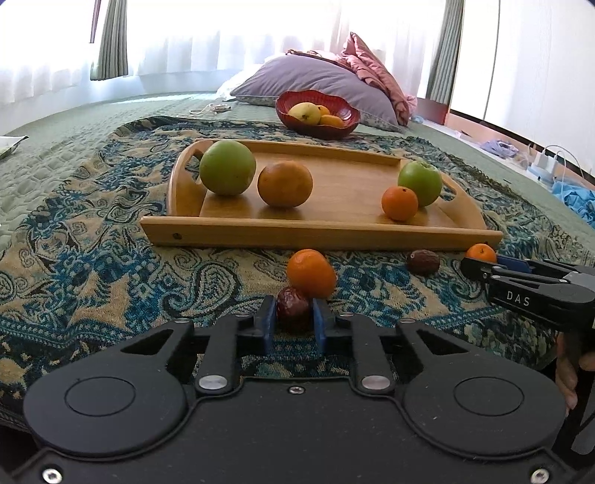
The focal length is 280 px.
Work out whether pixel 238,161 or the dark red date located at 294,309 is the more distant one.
pixel 238,161
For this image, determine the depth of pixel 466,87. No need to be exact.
1.35 m
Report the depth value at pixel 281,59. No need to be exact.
1.04 m
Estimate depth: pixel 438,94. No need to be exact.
1.59 m
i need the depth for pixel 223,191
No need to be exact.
0.26 m
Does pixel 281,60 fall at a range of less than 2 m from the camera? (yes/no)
yes
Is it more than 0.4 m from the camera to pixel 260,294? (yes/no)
no
